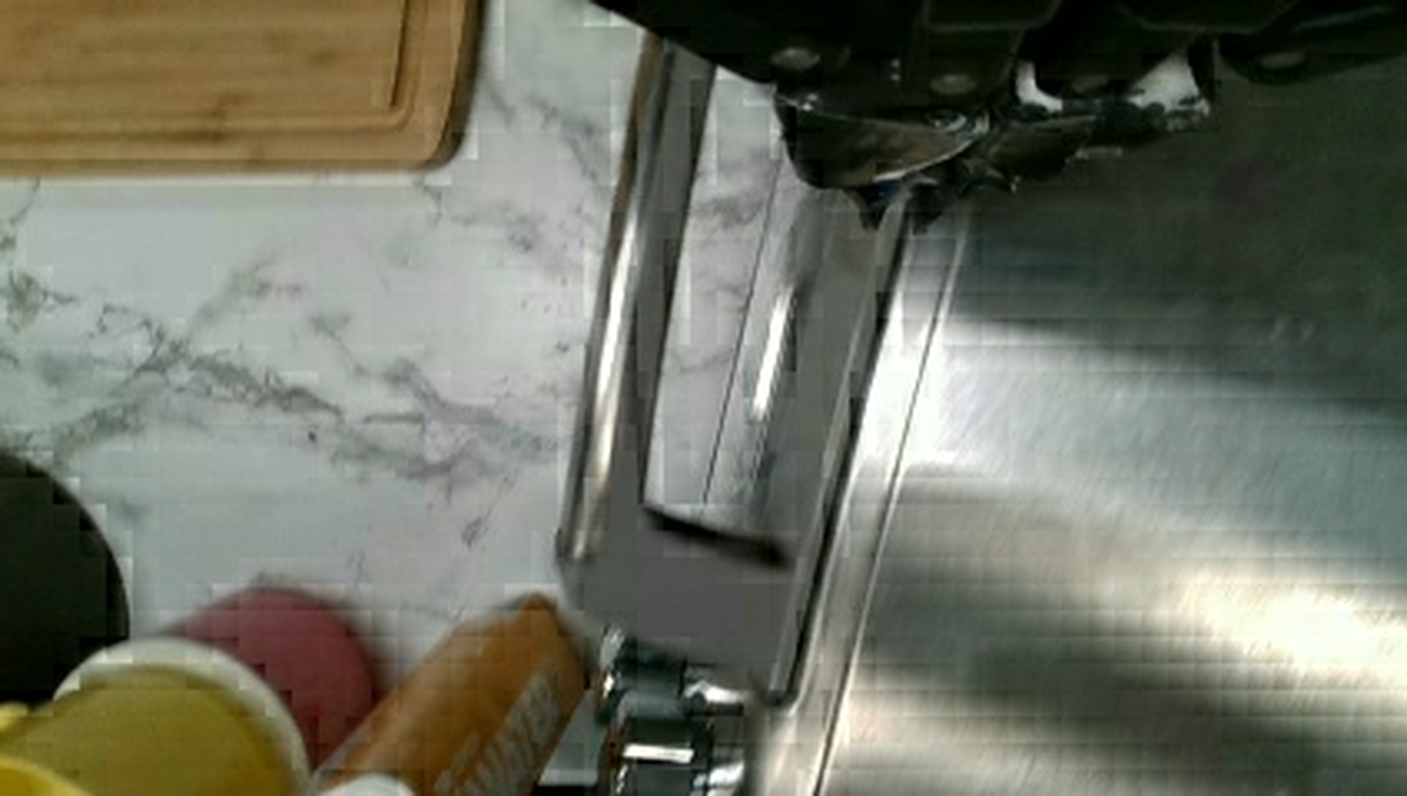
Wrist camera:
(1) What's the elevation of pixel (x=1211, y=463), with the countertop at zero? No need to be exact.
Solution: 0.21 m
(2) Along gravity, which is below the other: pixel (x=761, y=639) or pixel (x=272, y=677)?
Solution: pixel (x=272, y=677)
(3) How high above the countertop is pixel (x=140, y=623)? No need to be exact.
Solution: 0.00 m
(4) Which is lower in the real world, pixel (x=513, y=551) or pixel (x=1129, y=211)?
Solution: pixel (x=513, y=551)
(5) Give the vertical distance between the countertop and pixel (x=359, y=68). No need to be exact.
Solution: 0.02 m
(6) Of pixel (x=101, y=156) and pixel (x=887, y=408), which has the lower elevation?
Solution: pixel (x=101, y=156)
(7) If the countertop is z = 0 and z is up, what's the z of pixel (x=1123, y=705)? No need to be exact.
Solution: 0.21 m
